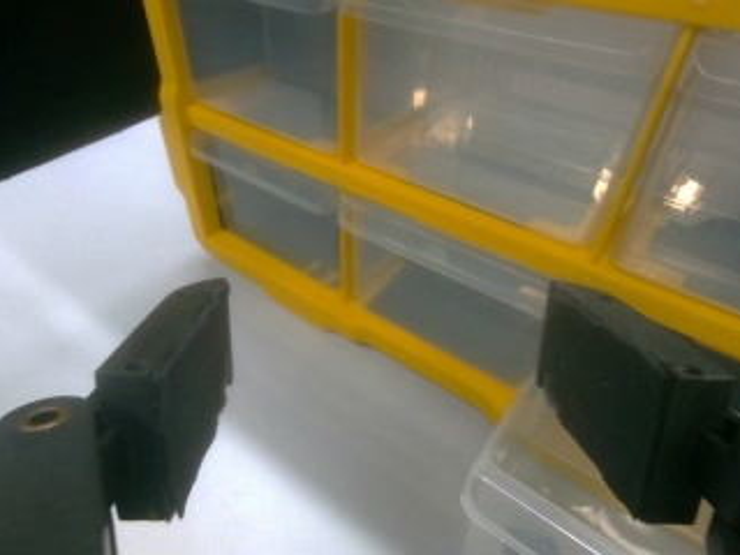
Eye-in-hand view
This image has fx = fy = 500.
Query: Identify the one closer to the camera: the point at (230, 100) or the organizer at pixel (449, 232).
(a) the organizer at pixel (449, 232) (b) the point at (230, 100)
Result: (a) the organizer at pixel (449, 232)
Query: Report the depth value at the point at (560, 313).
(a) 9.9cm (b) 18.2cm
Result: (a) 9.9cm
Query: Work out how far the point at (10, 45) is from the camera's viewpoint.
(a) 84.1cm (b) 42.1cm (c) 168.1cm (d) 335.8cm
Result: (b) 42.1cm
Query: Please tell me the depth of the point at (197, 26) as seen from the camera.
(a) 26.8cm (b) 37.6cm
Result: (a) 26.8cm
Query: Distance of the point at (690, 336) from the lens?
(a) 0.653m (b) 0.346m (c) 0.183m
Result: (c) 0.183m
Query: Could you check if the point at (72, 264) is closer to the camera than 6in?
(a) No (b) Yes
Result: (a) No
